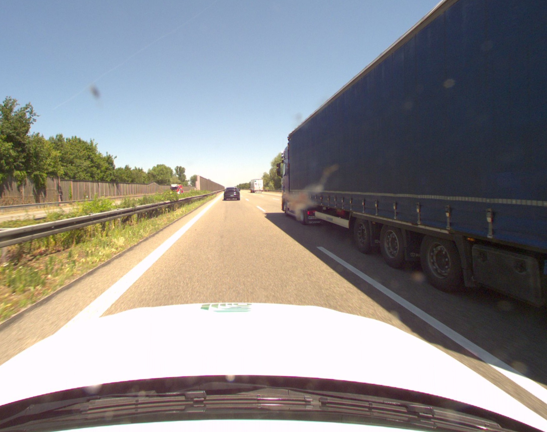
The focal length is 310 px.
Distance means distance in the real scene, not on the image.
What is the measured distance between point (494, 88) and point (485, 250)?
1.83 m

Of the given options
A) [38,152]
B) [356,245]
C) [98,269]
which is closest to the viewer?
[98,269]

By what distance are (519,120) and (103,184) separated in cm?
6107

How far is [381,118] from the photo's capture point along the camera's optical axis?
6419 millimetres

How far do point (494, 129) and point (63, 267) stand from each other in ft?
22.4

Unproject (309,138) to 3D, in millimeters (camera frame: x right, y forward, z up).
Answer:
(1219, 11463, 2764)

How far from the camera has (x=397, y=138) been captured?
19.2 ft

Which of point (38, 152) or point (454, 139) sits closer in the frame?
point (454, 139)

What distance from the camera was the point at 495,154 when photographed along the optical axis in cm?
390

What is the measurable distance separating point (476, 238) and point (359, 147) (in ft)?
11.9

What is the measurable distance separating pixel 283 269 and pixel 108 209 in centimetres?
737

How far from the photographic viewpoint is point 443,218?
4.83 m

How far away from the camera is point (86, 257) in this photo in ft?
21.4

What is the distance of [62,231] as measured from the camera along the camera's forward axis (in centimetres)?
683

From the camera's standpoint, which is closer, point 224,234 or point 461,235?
point 461,235

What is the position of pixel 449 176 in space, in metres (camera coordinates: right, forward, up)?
(2.30, 4.64, 0.56)

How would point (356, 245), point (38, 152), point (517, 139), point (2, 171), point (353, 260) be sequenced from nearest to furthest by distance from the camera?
point (517, 139) → point (353, 260) → point (356, 245) → point (2, 171) → point (38, 152)

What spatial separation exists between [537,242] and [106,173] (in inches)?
2521

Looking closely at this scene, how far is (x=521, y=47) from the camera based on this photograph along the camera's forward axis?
3478mm

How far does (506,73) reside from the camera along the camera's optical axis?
3676 mm

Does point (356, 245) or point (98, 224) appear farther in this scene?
point (98, 224)

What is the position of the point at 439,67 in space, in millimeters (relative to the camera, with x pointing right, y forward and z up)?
(2271, 4659, 2072)

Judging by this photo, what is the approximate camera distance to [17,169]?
31960mm
